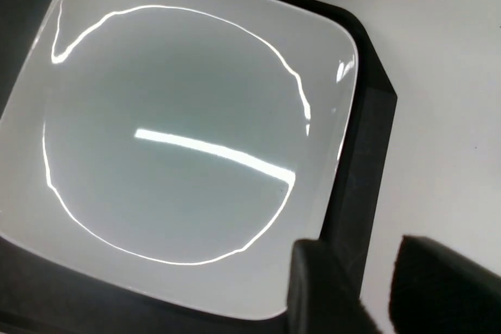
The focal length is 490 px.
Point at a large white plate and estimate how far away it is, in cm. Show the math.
Location: (163, 160)
Endpoints: (16, 82), (331, 188)
Span in pixels = √((331 - 16)² + (188 - 82)²) = 332 px
Physical span ≈ 24.2 cm
Depth = focal length × physical span / span in pixels = 490 × 24.2 / 332 = 35.7 cm
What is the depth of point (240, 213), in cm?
36.0
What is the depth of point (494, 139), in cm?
39.9
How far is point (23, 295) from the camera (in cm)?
33.9
